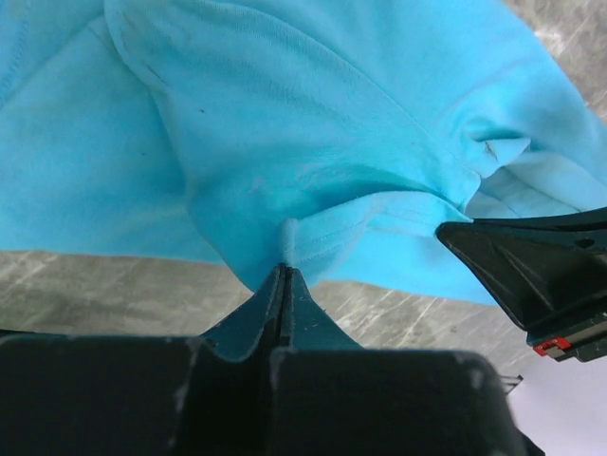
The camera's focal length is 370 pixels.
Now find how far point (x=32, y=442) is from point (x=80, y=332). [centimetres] Somewhere around 21.7 cm.
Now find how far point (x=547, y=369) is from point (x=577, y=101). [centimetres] Somewhere around 67.7 cm.
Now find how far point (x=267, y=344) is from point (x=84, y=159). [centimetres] Somewhere around 12.6 cm.
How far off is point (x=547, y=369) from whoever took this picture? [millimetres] 749 mm, roughly.
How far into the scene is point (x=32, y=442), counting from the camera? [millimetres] About 29 mm from the camera.
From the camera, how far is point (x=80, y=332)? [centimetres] 21.2 cm.
